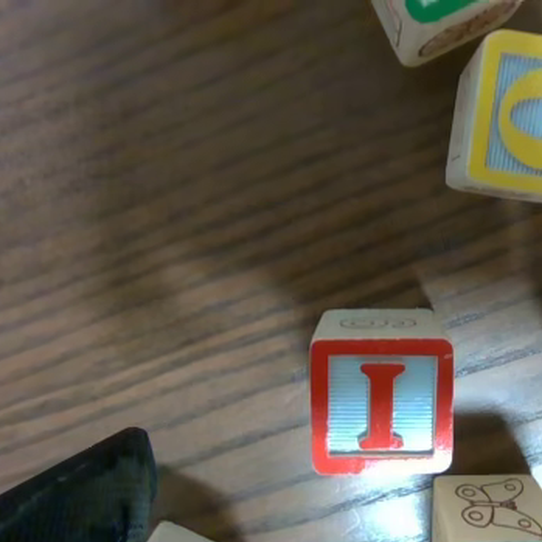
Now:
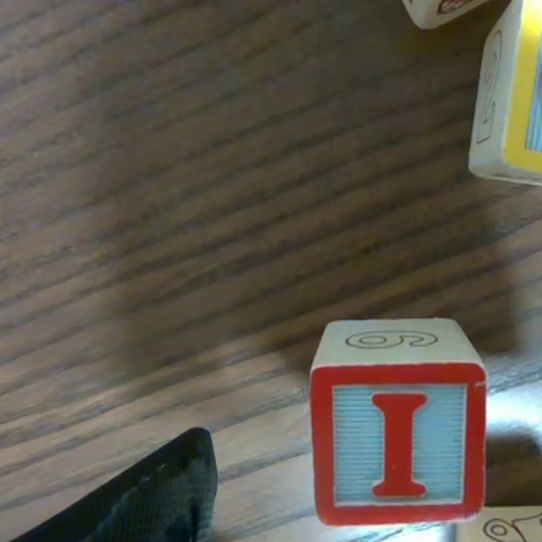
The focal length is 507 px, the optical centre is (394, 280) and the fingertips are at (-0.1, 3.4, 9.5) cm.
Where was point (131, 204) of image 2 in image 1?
[159, 208]
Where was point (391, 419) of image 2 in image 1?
[375, 384]
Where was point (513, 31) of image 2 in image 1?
[476, 74]
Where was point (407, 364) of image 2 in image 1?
[390, 339]
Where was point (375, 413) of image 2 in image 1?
[362, 379]
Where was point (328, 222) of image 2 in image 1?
[327, 226]
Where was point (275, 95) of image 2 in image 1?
[285, 119]
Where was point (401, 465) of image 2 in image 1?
[383, 421]
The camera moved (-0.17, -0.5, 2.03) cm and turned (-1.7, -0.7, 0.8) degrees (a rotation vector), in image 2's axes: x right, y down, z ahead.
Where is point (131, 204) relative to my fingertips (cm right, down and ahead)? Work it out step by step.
Same point in image 1: (159, 208)
Lens distortion: small
Corrected for the turn = (159, 208) rotated by (1.7, 0.7, -0.8) degrees = (164, 196)
Disparity in x = 164 - 131 = 33 px
Pixels from centre = 164 - 394 = -230 px
Depth = (focal length * move right - pixels from centre * move ahead) / disparity = (507 * (-0.17) - (-230) * 2.03) / 33 = (-86.19 - (-466.9)) / 33 = 380.71 / 33 = 11.5 cm
Right of the camera = (x - centre x) * depth / focal length = (131 - 394) * 11.5 / 507 = -6.0 cm
Down from the camera = (y - centre y) * depth / focal length = (204 - 280) * 11.5 / 507 = -1.7 cm
Offset = (right, down, depth) - fingertips = (-6.0, -1.7, 11.5) - (-0.1, 3.4, 9.5) = (-5.9, -5.1, 2.0) cm
Between the fingers? no
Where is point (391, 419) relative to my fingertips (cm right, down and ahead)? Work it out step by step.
Same point in image 1: (375, 384)
Lens distortion: small
Corrected for the turn = (375, 384) rotated by (1.7, 0.7, -0.8) degrees = (383, 369)
Disparity in y = 369 - 419 = -50 px
Pixels from centre = 369 - 280 = 89 px
Depth = (focal length * move down - pixels from centre * move ahead) / disparity = (507 * (-0.5) - 89 * 2.03) / (-50) = (-253.5 - 180.67) / (-50) = -434.17 / (-50) = 8.7 cm
Right of the camera = (x - centre x) * depth / focal length = (391 - 394) * 8.7 / 507 = -0.1 cm
Down from the camera = (y - centre y) * depth / focal length = (419 - 280) * 8.7 / 507 = 2.4 cm
Offset = (right, down, depth) - fingertips = (-0.1, 2.4, 8.7) - (-0.1, 3.4, 9.5) = (0.0, -1.0, -0.8) cm
Between the fingers? maybe
